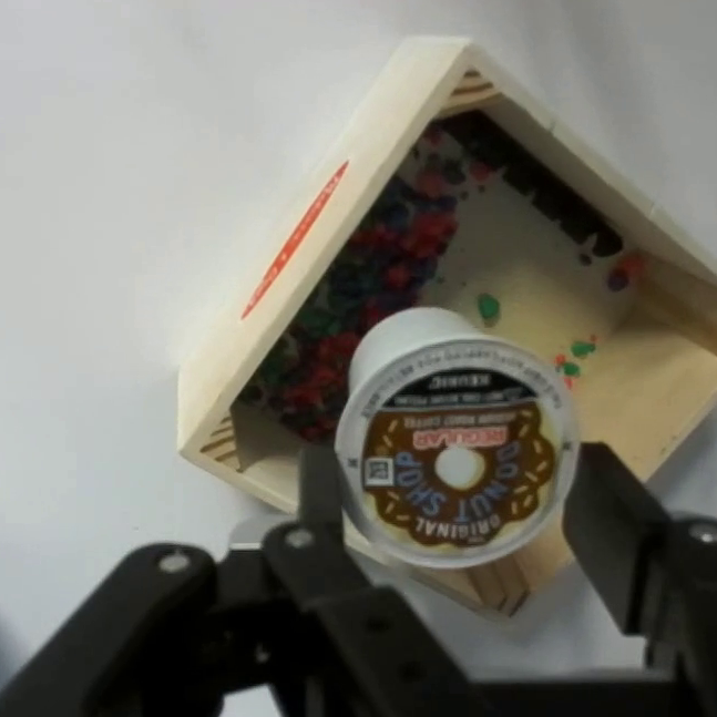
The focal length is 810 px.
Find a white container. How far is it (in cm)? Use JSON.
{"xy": [457, 430], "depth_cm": 17.3}
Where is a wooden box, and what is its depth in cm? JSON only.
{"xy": [624, 305], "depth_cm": 29.6}
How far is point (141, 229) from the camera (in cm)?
26.4
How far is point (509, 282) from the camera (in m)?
0.287
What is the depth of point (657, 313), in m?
0.284
